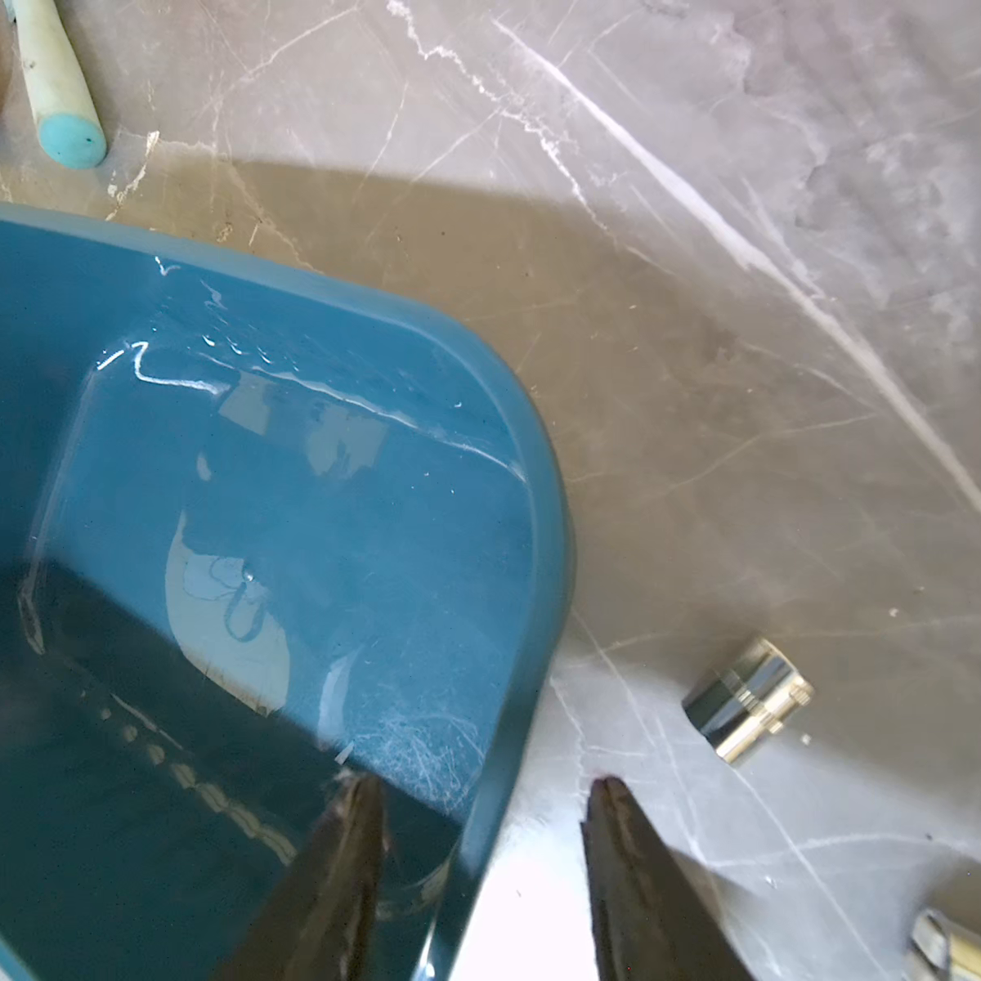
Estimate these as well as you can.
> Okay, and how long is the small socket @ (742, 706), in millimetres? Answer in JSON.
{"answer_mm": 25}
> Depth reading at the small socket @ (742, 706), in millimetres? Answer in JSON.
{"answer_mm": 126}
